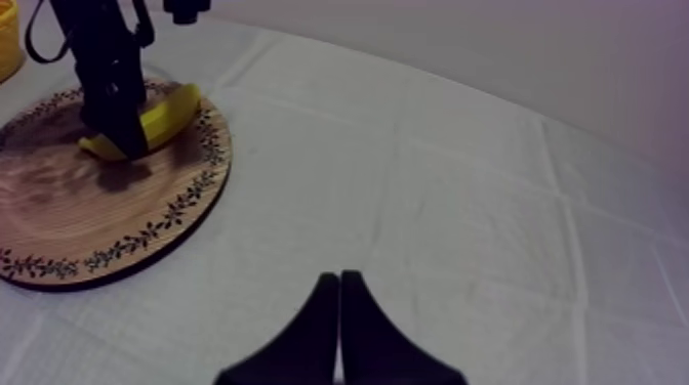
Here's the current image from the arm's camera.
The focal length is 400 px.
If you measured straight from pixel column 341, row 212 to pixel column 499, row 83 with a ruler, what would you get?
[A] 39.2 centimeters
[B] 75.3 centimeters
[A]
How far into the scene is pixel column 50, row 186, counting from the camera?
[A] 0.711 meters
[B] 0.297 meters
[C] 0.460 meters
[B]
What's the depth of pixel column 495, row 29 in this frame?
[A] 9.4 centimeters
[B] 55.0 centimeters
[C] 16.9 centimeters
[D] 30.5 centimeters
[B]
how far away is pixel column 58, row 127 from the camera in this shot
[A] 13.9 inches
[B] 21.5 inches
[A]
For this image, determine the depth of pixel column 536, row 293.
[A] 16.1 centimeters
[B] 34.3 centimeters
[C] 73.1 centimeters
[B]
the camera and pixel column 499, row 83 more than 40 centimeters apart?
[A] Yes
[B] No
[A]
